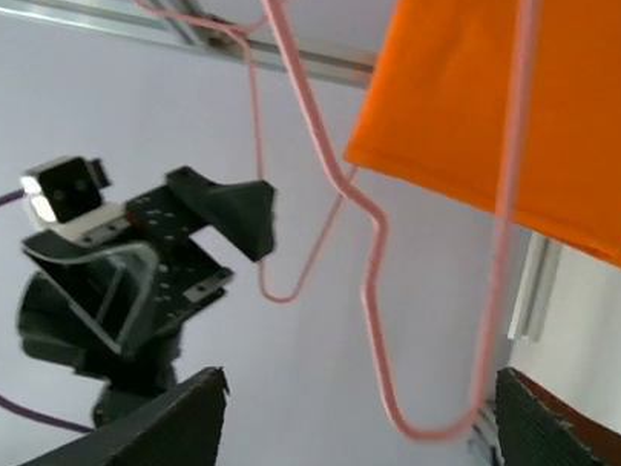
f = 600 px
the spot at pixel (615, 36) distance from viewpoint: 50 cm
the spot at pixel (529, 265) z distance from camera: 77 cm
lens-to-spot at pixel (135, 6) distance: 76 cm
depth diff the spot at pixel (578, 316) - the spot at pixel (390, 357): -23 cm
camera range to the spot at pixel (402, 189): 88 cm
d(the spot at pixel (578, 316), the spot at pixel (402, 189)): 32 cm
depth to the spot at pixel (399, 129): 50 cm
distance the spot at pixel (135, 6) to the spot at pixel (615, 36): 54 cm
